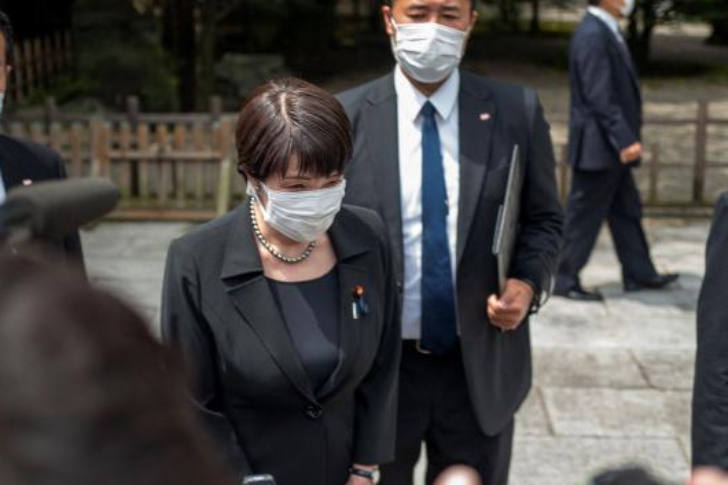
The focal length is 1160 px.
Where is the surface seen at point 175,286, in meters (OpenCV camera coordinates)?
(-0.45, 0.11, 2.83)

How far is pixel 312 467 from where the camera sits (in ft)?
9.39

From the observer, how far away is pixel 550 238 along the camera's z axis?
383cm

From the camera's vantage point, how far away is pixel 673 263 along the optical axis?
833cm

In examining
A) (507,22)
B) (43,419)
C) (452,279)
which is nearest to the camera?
(43,419)

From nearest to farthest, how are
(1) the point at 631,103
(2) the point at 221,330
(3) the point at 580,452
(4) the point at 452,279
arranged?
(2) the point at 221,330 < (4) the point at 452,279 < (3) the point at 580,452 < (1) the point at 631,103

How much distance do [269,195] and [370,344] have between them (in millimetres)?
449

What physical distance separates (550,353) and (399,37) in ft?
10.1

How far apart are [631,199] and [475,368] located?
4.24m

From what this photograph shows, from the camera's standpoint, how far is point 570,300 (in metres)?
7.39

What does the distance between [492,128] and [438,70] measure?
26 centimetres

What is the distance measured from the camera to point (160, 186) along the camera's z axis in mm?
9530

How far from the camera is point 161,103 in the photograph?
14.8 meters

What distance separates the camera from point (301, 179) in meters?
2.81

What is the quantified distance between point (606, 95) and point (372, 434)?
15.5 feet

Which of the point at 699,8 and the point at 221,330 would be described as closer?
the point at 221,330

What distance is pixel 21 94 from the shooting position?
47.6 feet

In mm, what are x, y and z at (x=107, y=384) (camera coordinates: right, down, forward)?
(-191, 106, 879)

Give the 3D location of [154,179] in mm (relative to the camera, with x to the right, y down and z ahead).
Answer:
(-1720, -520, 9651)

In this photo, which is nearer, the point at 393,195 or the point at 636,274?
the point at 393,195

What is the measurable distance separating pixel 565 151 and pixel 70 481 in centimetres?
865

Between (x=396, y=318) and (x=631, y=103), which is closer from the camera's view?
(x=396, y=318)

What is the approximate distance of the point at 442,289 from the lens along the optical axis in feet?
11.6
